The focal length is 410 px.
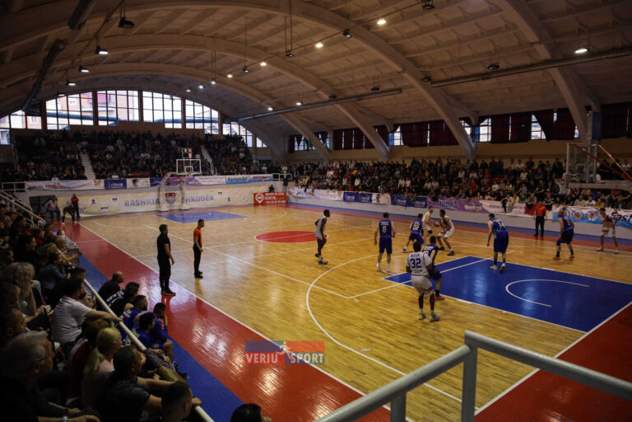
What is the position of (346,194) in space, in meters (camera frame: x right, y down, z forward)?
(2.40, -1.25, 31.64)

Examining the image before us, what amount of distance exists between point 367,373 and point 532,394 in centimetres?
241

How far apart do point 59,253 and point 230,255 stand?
7.40 m

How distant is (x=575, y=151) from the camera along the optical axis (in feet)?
46.1

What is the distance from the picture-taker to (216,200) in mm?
32469

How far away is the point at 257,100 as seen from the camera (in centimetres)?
3659

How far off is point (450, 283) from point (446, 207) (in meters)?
14.9

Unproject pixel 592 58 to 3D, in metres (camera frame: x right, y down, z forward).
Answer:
(12.20, -6.71, 18.00)

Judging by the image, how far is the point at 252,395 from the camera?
6.03m

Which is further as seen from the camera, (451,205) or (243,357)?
(451,205)

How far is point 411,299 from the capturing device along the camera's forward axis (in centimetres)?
1027

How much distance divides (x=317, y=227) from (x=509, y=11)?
12353 millimetres

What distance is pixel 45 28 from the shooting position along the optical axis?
13.7 m

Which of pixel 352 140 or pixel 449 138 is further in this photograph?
pixel 352 140

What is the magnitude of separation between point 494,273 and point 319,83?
22092 millimetres

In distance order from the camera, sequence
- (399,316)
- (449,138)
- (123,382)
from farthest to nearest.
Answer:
1. (449,138)
2. (399,316)
3. (123,382)

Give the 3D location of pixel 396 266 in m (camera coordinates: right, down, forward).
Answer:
(2.67, 1.85, 13.56)

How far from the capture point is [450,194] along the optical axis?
26734 millimetres

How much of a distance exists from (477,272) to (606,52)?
41.0 ft

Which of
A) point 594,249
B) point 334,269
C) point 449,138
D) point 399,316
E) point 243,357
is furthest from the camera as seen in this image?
point 449,138

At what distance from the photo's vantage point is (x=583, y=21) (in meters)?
17.9

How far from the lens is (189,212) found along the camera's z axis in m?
29.1

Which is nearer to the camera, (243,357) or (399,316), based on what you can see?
(243,357)
